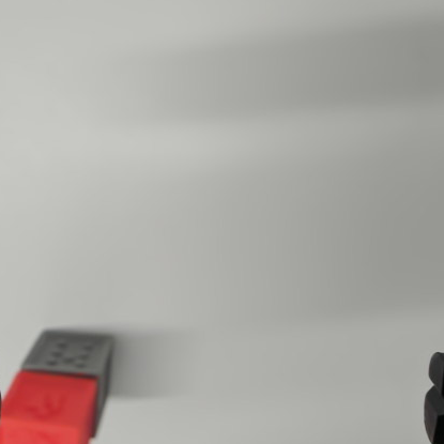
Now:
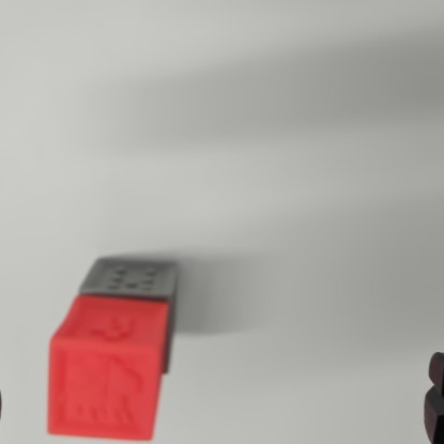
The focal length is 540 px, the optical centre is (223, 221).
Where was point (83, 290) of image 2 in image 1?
[25, 366]
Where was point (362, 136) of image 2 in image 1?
[273, 239]
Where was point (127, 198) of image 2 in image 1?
[72, 281]
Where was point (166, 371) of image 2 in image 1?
[94, 436]
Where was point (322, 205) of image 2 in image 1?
[239, 294]
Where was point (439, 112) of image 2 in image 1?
[337, 223]
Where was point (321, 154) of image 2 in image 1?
[239, 252]
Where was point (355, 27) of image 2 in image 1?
[268, 152]
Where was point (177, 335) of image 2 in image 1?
[110, 401]
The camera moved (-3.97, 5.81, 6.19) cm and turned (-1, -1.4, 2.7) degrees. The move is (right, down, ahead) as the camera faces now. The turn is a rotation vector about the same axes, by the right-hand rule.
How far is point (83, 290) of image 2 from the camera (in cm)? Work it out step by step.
Same point in image 1: (25, 366)
Lens distortion: small
With the camera's turn undone = (25, 366) rotated by (1, 1.4, -2.7) degrees = (47, 363)
Disparity in y = 363 - 290 = 73 px
Pixels from centre = 363 - 221 = 142 px
Depth = (focal length · move down - pixels from centre · move ahead) / disparity = (540 · 5.81 - 142 · 6.19) / 73 = (3137.4 - 878.98) / 73 = 2258.42 / 73 = 30.9 cm
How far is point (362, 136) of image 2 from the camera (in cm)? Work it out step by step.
Same point in image 1: (273, 239)
Lens distortion: small
With the camera's turn undone = (273, 239) rotated by (1, 1.4, -2.7) degrees = (287, 227)
Disparity in y = 227 - 136 = 91 px
Pixels from centre = 227 - 221 = 6 px
Depth = (focal length · move down - pixels from centre · move ahead) / disparity = (540 · 5.81 - 6 · 6.19) / 91 = (3137.4 - 37.14) / 91 = 3100.26 / 91 = 34.1 cm
